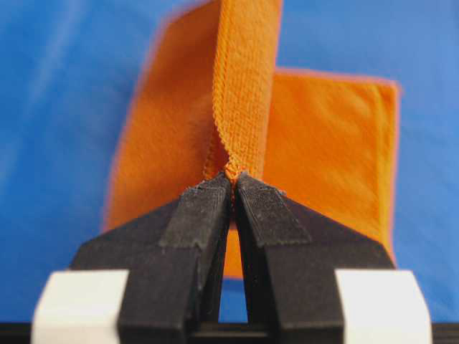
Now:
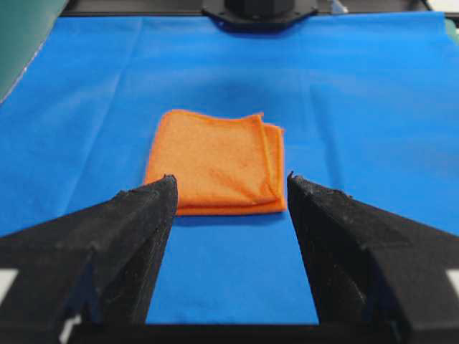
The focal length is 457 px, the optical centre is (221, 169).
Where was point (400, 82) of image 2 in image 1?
out of view
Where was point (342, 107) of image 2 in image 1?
out of view
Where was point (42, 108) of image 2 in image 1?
out of view
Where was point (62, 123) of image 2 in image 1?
[14, 32]
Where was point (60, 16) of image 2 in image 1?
out of view
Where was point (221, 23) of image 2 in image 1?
out of view
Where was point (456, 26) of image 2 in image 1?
out of view
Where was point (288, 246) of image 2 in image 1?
out of view
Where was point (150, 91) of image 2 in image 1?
out of view
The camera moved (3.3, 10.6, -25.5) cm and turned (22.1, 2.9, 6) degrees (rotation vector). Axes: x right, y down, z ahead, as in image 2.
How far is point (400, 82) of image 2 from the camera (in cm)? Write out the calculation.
Match in image 1: out of view, so can't triangulate
Estimated depth ≈ 63.4 cm
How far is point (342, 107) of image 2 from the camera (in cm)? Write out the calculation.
Match in image 1: out of view, so can't triangulate
Estimated depth ≈ 59.4 cm
